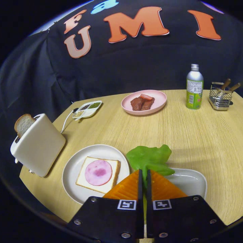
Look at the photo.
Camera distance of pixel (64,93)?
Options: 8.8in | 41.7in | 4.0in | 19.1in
41.7in
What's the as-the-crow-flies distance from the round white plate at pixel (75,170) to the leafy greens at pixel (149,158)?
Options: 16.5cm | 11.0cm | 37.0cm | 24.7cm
24.7cm
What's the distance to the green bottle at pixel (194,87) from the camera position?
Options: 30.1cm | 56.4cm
30.1cm
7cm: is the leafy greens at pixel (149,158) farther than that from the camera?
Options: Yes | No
Yes
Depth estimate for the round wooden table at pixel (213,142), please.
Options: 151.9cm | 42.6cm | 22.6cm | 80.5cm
22.6cm
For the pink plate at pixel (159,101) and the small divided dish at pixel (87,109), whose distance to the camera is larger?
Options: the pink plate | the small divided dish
the small divided dish
